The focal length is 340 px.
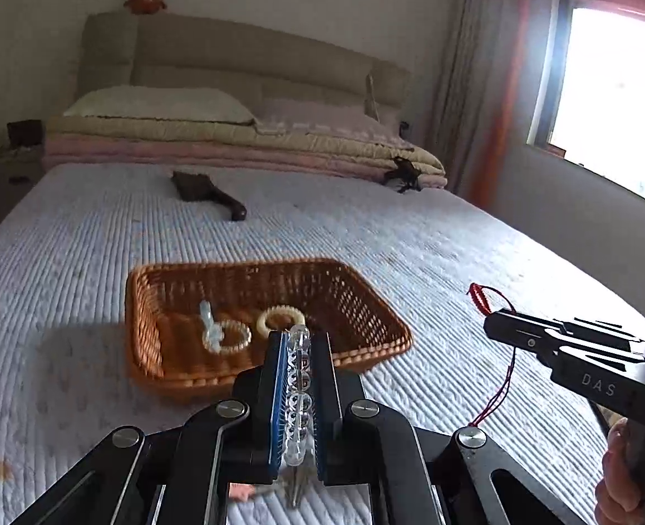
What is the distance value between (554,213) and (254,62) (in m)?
1.850

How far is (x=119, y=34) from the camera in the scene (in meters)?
1.144

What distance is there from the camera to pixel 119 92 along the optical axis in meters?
0.991

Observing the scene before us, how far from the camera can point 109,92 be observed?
0.969m

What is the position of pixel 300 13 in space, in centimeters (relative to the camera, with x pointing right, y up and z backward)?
(-10.4, 141.3, -158.0)

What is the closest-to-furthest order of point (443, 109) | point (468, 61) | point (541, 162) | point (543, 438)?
1. point (543, 438)
2. point (541, 162)
3. point (468, 61)
4. point (443, 109)

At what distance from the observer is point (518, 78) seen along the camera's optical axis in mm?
1677

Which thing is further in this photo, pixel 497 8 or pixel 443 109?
pixel 443 109

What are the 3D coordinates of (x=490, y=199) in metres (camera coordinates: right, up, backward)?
(1.095, 0.399, -2.025)

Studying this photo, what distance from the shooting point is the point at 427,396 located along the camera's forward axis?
372 millimetres

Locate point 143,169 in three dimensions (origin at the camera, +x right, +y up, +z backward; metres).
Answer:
(-0.543, 0.283, -0.922)

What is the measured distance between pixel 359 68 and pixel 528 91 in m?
1.086

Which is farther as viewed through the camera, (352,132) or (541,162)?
(541,162)

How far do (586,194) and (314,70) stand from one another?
1.665 meters

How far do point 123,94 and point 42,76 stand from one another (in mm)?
829

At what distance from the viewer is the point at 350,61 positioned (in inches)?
68.68

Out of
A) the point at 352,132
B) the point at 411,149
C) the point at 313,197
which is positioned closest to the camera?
the point at 313,197

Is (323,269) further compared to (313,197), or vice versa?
(313,197)

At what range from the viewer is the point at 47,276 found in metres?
0.379

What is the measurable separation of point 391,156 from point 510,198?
3.261 ft

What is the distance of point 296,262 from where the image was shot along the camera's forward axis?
45.7 centimetres

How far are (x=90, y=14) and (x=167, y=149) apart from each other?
3.267 ft

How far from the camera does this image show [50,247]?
0.439 metres
